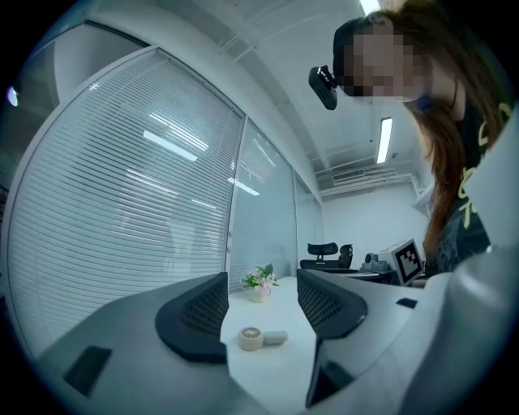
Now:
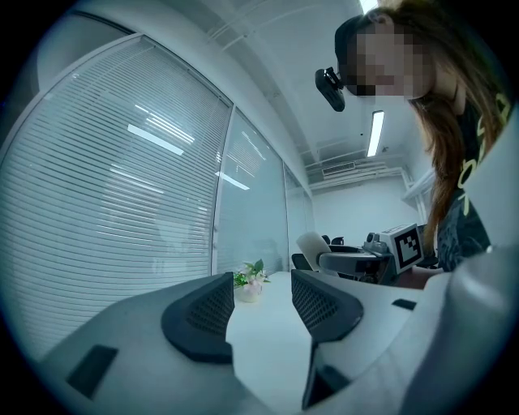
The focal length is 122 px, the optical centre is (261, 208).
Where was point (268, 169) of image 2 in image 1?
[278, 177]
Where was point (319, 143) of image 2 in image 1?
[328, 150]
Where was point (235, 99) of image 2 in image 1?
[247, 110]
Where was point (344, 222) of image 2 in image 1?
[353, 228]
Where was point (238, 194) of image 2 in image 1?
[249, 200]
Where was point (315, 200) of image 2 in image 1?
[325, 206]
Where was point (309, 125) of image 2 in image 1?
[319, 132]
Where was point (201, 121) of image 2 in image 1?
[217, 133]
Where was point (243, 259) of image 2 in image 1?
[255, 263]
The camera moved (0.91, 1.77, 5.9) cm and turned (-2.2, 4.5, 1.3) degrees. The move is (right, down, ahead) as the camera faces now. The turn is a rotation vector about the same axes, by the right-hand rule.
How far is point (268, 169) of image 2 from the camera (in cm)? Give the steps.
In image 1: (278, 177)
Lens distortion: small
Without the rotation = (278, 177) rotated by (2.2, -4.5, -1.3) degrees = (268, 172)
Disparity in y = 172 - 169 = 3 px, too small to triangulate
Depth by eye ≈ 135.7 cm
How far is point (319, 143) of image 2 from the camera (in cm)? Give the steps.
In image 1: (328, 150)
Lens distortion: too large to triangulate
Depth by eye ≈ 258.6 cm
